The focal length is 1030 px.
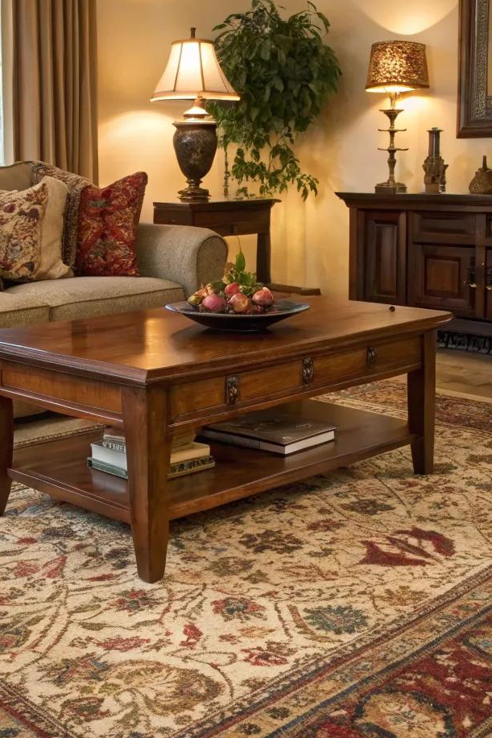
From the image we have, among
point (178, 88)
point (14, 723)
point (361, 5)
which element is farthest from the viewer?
point (361, 5)

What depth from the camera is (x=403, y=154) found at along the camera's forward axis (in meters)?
6.15

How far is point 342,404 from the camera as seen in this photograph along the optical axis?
412cm

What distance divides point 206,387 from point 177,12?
13.1 feet

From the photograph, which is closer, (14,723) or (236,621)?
(14,723)

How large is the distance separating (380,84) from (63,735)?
15.3 feet

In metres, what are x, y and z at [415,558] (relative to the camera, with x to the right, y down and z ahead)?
(0.41, 0.46, 2.52)

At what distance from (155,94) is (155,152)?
704 millimetres

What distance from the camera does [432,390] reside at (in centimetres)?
317

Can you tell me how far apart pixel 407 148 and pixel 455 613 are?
4343 millimetres

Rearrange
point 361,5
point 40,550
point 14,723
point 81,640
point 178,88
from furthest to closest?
point 361,5, point 178,88, point 40,550, point 81,640, point 14,723

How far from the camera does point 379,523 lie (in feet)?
9.08

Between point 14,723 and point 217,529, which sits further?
point 217,529

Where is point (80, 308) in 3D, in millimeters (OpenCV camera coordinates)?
(-624, -227, 3865)

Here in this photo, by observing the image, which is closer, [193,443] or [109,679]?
[109,679]

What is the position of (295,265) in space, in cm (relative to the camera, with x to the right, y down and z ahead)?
(32, -68, 680)

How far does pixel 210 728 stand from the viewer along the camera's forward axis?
175cm

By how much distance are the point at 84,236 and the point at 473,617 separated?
2.68 m

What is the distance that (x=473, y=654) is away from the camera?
2.02m

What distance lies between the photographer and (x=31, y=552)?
8.32 ft

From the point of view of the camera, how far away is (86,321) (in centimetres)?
301

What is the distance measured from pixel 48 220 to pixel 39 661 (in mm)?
2504

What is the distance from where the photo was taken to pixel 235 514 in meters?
2.84
